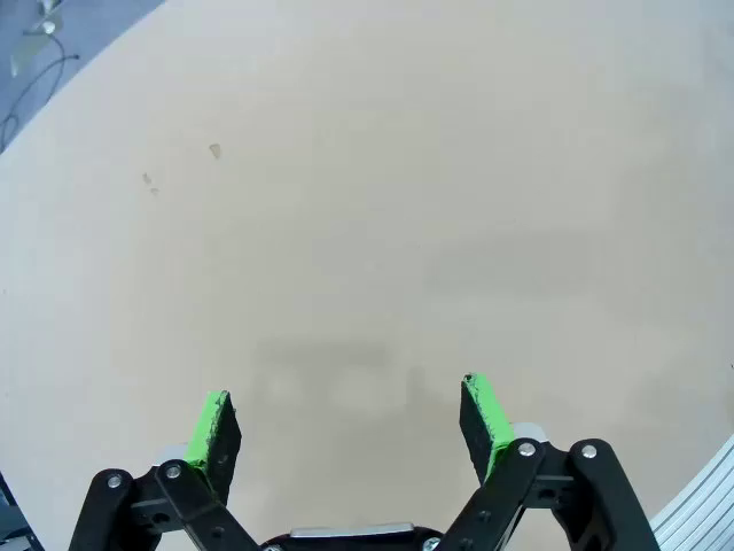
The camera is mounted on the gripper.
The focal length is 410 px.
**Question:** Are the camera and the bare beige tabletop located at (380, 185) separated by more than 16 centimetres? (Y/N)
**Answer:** Y

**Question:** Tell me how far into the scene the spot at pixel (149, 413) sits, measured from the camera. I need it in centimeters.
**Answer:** 25.3 centimetres

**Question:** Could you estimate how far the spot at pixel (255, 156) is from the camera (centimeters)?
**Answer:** 26.5 centimetres

